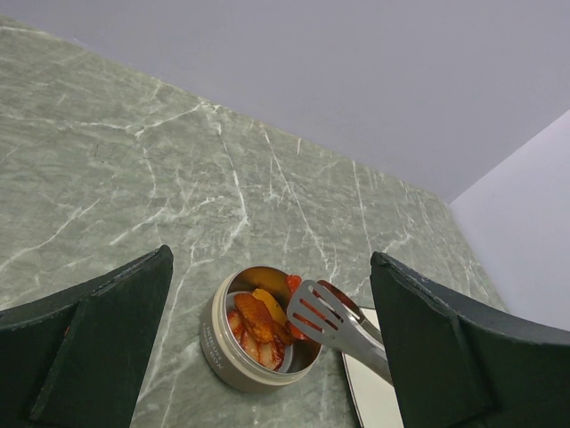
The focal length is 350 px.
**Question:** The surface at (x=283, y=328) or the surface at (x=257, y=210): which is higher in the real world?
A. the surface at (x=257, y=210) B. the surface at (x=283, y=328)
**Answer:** B.

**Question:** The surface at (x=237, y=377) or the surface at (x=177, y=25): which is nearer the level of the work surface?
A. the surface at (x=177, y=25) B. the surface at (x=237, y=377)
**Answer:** B.

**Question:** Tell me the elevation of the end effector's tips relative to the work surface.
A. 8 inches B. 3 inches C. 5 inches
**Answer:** A.

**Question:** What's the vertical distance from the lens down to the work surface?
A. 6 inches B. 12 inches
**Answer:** B.

